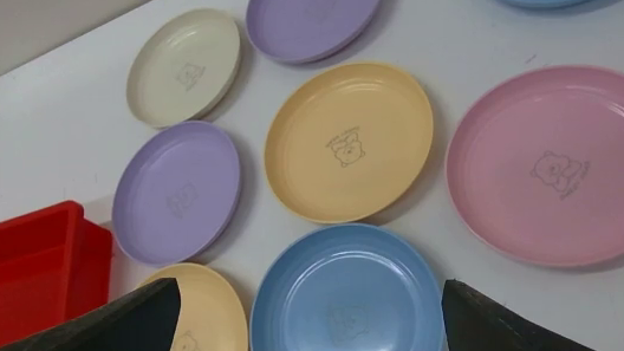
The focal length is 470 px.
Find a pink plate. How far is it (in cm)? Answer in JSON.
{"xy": [569, 161], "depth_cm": 43.5}
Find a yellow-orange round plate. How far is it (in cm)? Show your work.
Position in the image: (348, 143)
Opposite edges: (274, 192), (424, 92)
Size in the image = √((424 - 274)² + (192 - 92)²) = 180 px
Actual size ≈ 19.9 cm
Distance from the camera = focal length · actual size / size in the image = 470 · 19.9 / 180 = 52.0 cm
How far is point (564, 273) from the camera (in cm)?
40.9
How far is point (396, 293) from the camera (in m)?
0.457
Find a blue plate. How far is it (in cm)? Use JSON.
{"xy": [348, 324], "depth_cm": 46.8}
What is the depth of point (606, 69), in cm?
43.3
